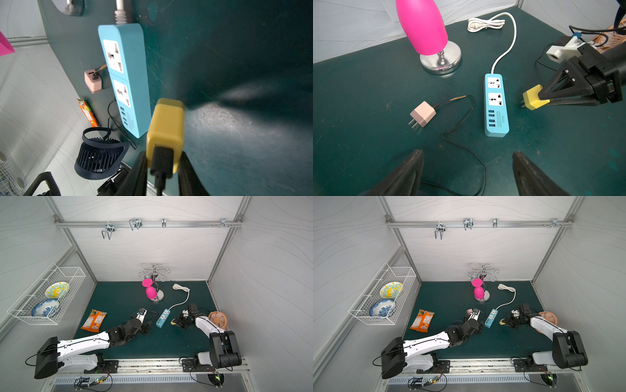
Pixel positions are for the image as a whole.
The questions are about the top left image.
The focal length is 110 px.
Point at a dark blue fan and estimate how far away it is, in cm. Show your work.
Pixel: (99, 156)
Endpoints: (80, 149), (122, 160)
Size in the image = sqrt((122 - 80)**2 + (160 - 149)**2) = 43 px
True size ~ 12.8 cm
Depth = focal length * true size / size in the image = 110 * 12.8 / 43 = 32.7 cm
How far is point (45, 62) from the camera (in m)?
0.621
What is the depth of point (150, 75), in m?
0.154
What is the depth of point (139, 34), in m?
0.127
